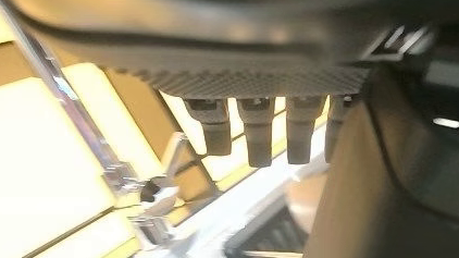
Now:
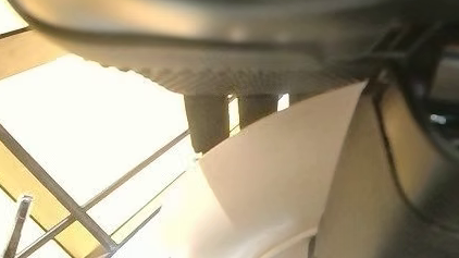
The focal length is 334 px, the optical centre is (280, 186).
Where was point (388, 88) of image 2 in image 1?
on the gripper
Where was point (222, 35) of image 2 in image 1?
on the gripper
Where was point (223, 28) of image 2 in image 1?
on the gripper
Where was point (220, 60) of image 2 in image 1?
on the gripper
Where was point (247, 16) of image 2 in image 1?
on the gripper
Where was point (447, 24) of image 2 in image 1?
on the gripper
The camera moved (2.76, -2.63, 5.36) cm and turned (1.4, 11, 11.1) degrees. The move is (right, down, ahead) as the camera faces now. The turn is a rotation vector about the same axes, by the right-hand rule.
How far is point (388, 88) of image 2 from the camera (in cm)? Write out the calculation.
Same point in image 1: it moves with the camera, so can't triangulate
Depth ≈ 5.0 cm
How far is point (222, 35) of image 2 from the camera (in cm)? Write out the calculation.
Same point in image 1: it moves with the camera, so can't triangulate
Depth ≈ 5.5 cm
